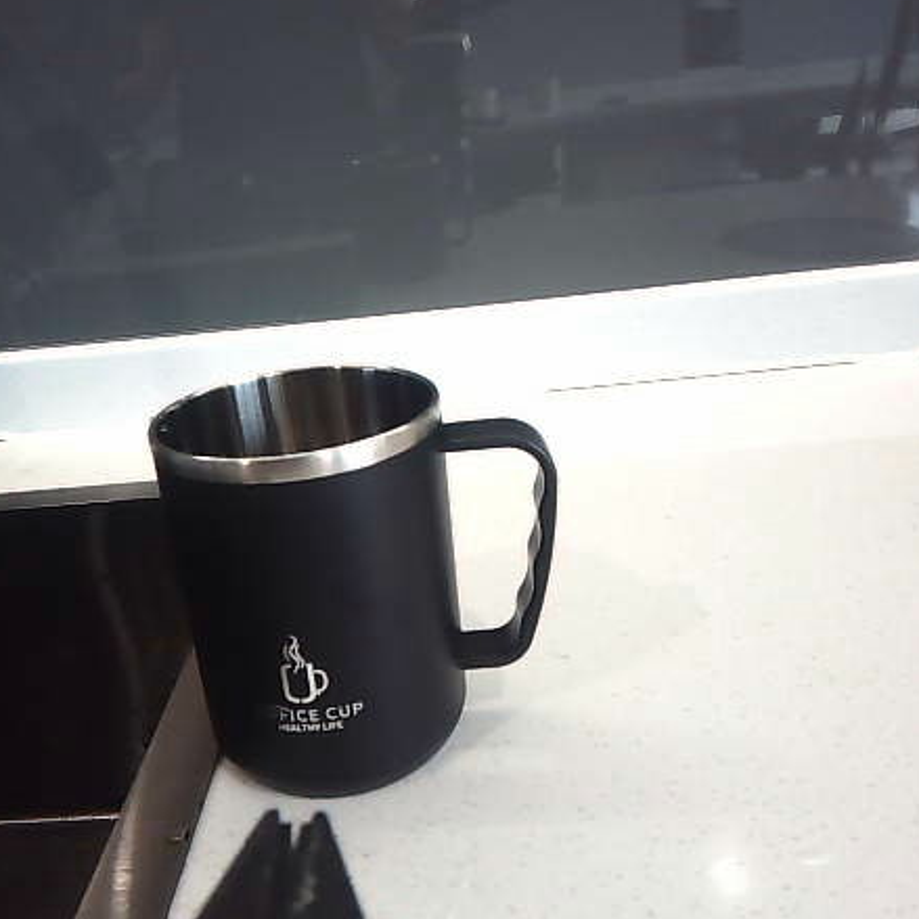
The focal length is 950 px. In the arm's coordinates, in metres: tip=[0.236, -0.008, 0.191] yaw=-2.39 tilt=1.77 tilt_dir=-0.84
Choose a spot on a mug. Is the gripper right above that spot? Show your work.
Mug: at (315, 591)
Going straight down, the gripper lands: below the image
Gap right in the image ≈ -0.018 m
Gap up in the image ≈ 0.145 m
Image right, in the arm's axes = (cos(yaw), sin(yaw)) = (cos(-2.39), sin(-2.39)) = (-0.731, -0.683)
Image up, in the arm's axes = (-sin(yaw), cos(yaw)) = (0.683, -0.731)
Move = gap right × image right + gap up × image up = -0.018 × (-0.731, -0.683) + 0.145 × (0.683, -0.731) = (0.112, -0.094) m
New position = tip + move = (0.236, -0.008) + (0.112, -0.094) = (0.348, -0.102) m
Length of the move = √(0.112² + (-0.094)²) = 0.146 m
Lined up (within 0.02 m)? 0.146 ≥ 0.02, so no
